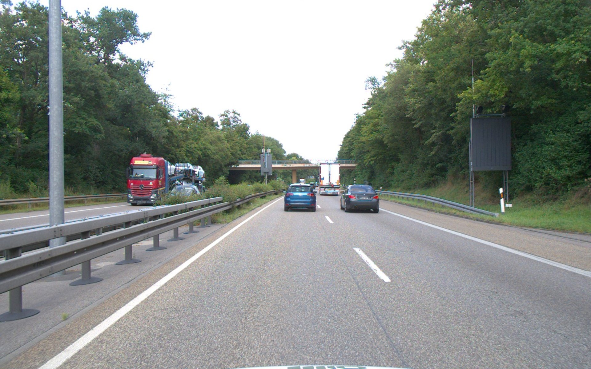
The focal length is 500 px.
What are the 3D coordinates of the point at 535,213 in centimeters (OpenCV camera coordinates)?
(982, 126, 2075)

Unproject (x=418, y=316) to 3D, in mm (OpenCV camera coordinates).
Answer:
(1427, 1551, 5990)

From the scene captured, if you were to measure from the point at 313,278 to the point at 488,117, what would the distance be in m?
23.5

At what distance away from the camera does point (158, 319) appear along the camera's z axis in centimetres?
578

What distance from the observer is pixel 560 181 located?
21.8 meters

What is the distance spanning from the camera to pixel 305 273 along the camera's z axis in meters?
8.76

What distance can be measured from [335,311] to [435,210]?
2466 centimetres

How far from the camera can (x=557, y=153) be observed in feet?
71.2

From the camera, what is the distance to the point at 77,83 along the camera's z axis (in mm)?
39169

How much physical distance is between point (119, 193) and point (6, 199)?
24301 millimetres

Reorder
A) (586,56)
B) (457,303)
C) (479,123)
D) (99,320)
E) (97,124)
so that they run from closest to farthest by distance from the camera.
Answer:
(99,320)
(457,303)
(586,56)
(479,123)
(97,124)

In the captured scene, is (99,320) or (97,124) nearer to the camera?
(99,320)

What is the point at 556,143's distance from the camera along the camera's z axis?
861 inches

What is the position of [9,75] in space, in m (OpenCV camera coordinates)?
(-22.26, -7.75, 37.97)

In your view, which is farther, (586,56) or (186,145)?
(186,145)

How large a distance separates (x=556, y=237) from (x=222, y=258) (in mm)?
10487

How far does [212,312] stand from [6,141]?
33.6 meters

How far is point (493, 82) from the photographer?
2381 cm

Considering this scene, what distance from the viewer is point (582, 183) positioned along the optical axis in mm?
21302

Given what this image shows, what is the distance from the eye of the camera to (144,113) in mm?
60658

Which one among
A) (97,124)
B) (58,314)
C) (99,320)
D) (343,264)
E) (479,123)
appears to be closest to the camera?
(99,320)

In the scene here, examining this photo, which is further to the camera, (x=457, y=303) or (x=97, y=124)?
(x=97, y=124)

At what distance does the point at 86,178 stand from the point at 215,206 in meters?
33.0
